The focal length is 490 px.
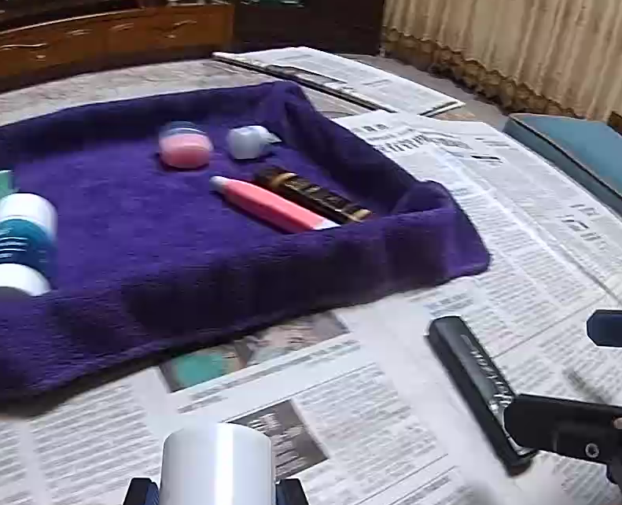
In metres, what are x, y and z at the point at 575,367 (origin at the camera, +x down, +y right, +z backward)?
(0.054, 0.152, -0.240)

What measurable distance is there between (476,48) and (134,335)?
107.64 inches

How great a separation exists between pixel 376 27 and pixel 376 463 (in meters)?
3.038

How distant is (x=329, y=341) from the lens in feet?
0.703

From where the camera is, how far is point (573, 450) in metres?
0.130

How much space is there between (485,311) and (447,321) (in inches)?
1.77

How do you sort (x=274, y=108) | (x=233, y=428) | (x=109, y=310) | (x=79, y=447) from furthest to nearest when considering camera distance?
(x=274, y=108) → (x=109, y=310) → (x=79, y=447) → (x=233, y=428)

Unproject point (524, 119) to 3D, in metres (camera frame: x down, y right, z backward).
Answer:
(-0.307, 0.464, -0.955)

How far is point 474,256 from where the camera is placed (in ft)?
0.961

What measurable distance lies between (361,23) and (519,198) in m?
2.691

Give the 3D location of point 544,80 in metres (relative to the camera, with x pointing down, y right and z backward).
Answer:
(-0.917, 1.190, -2.141)

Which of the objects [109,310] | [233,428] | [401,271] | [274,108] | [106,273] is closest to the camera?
[233,428]

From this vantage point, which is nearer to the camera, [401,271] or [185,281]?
[185,281]

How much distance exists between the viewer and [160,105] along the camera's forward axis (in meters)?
0.343

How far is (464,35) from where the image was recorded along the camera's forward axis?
96.47 inches

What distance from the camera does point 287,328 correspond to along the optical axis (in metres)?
0.217

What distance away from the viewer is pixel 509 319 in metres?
0.259

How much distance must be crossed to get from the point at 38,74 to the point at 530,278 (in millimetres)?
2047

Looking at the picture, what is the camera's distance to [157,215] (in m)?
0.265

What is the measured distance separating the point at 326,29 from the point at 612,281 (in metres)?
2.625

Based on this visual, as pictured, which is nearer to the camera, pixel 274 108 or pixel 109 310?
pixel 109 310

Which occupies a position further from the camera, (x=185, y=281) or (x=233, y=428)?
(x=185, y=281)

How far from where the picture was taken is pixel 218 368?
0.190 metres
